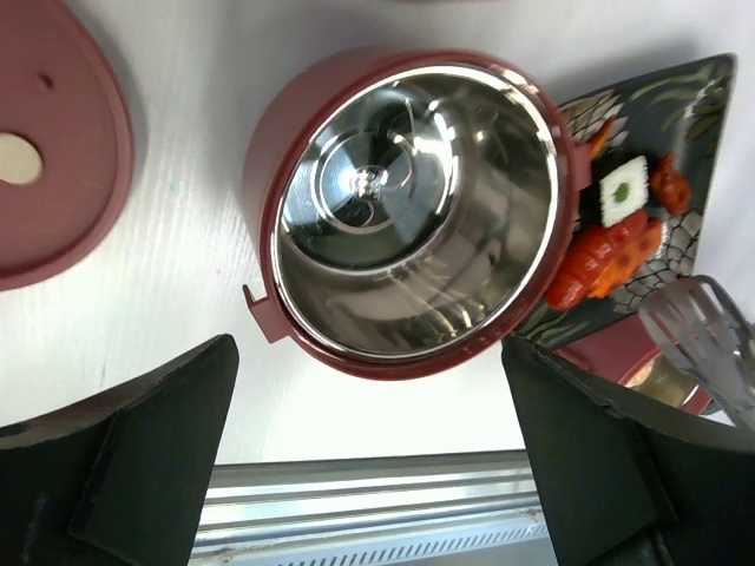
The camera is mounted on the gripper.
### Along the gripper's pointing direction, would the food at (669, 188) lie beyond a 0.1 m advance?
Yes

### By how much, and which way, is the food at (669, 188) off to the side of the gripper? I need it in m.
About 0.210 m right, I think.

